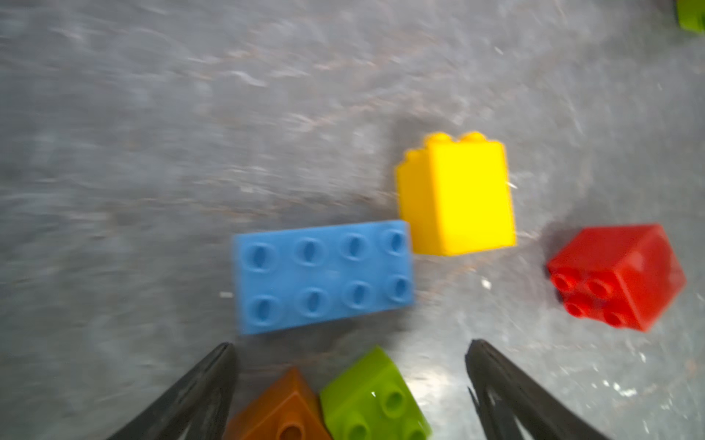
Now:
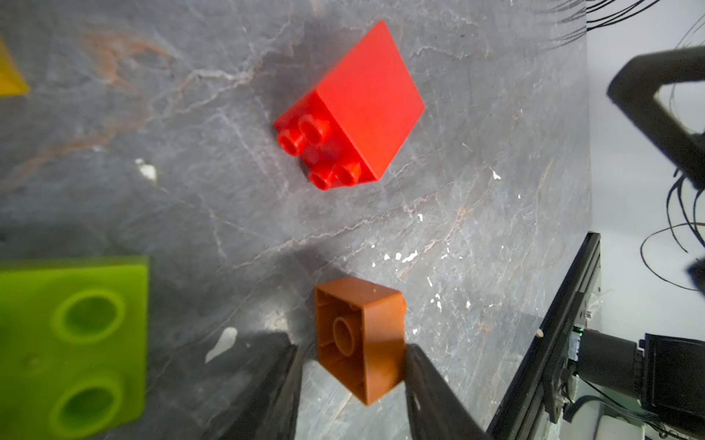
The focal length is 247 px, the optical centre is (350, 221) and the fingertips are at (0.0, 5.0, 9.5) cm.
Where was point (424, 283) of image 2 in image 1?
[639, 426]
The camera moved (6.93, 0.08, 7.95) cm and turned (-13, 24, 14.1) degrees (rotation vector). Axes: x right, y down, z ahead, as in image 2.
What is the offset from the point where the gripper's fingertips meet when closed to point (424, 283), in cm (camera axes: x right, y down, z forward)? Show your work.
Match in image 1: (639, 426)
Lens distortion: small
Without the rotation = (639, 426) rotated by (13, -24, -14.1) degrees = (472, 267)
Parallax in x = 472 - 424 = 48 px
Pixels from centre = 472 - 350 = 122 px
Depth = (focal length * move right - pixels from centre * move ahead) / parallax = (247 * 6.93 - 122 * 7.95) / 48 = (1711.71 - 969.9) / 48 = 741.81 / 48 = 15.5 cm
Right of the camera ~ 4.6 cm
Down from the camera ~ 3.6 cm
Offset = (right, down, depth) - fingertips = (4.6, 3.6, 15.5) - (0.0, 5.0, 9.5) = (4.6, -1.4, 6.0) cm
Between the fingers? no
